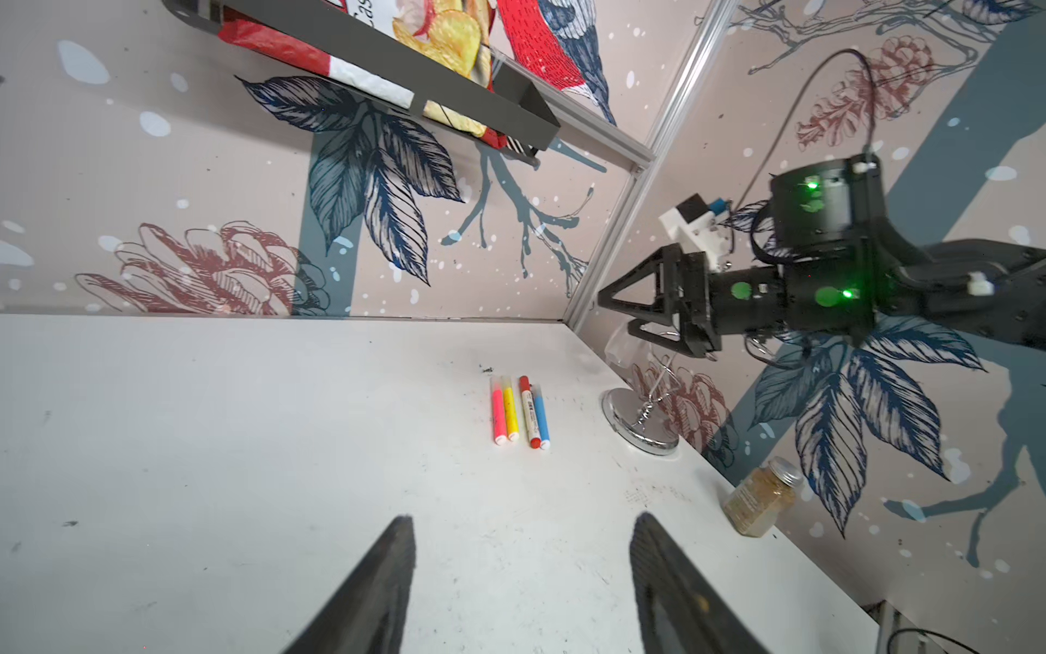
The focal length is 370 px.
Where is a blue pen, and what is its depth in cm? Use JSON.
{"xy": [539, 400], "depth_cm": 60.7}
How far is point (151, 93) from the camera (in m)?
0.389
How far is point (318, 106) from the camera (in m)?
0.478
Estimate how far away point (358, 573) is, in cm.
7.4
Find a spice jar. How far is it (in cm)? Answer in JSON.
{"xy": [764, 494], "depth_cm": 53.0}
